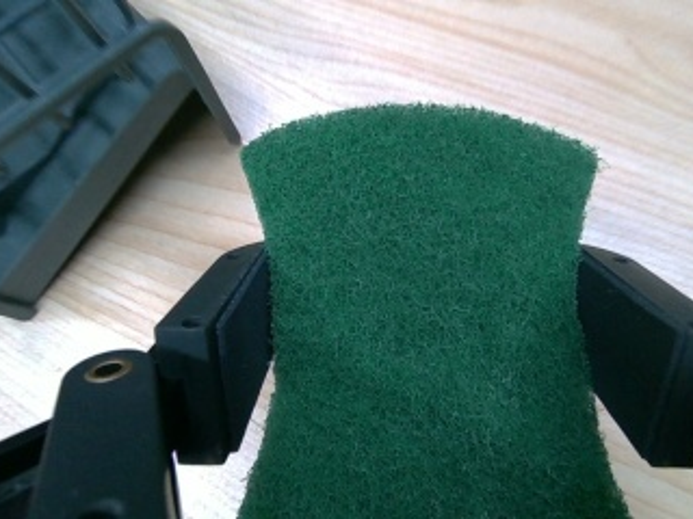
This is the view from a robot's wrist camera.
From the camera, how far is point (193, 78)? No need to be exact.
around 14 cm

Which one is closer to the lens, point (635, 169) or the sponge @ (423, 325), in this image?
the sponge @ (423, 325)

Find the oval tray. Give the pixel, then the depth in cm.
I can't see the oval tray here.

